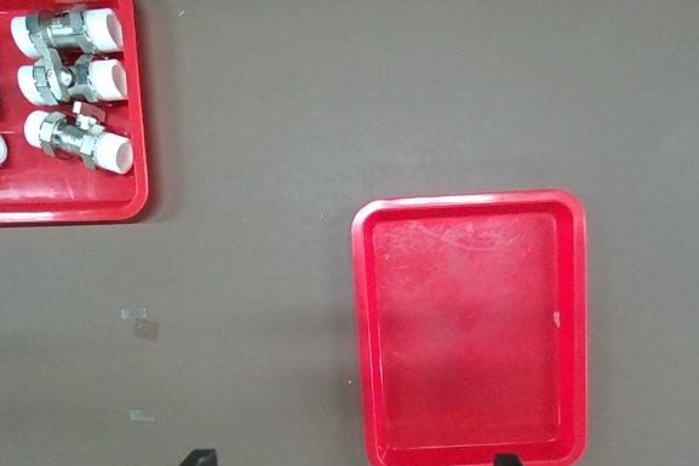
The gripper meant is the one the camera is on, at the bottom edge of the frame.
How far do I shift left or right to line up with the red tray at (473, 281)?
right 113 mm
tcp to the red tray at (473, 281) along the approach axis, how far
403 mm
